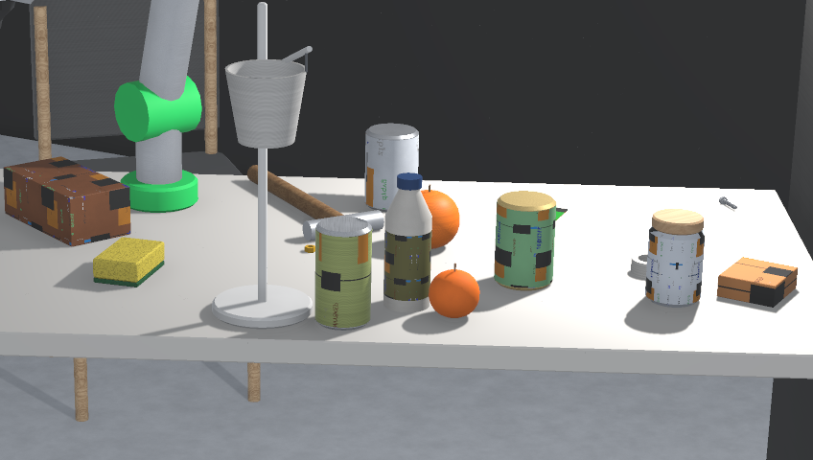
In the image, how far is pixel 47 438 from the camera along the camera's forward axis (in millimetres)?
4169

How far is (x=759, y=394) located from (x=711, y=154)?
3.322ft

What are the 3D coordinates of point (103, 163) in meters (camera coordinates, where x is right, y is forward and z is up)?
(-0.682, 4.479, 0.150)

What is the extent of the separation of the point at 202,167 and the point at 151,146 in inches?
68.42

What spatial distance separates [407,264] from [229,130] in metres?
3.650

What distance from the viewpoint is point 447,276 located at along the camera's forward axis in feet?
7.757

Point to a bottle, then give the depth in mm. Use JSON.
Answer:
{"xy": [407, 248], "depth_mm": 2372}

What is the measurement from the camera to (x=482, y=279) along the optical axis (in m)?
2.517

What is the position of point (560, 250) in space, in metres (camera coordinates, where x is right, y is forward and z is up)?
(0.203, 2.631, -0.027)

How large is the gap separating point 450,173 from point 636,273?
10.347 ft

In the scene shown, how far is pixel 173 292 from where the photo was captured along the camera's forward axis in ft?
8.022

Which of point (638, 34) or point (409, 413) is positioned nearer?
point (409, 413)

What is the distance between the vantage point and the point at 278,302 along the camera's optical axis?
2382 millimetres

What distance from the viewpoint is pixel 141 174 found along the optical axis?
2.757 metres

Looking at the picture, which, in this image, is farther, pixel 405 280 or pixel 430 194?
pixel 430 194

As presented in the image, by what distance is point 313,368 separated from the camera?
4.567 meters

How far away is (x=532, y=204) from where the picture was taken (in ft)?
8.053

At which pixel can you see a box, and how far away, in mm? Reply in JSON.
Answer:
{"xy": [757, 282], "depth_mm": 2446}
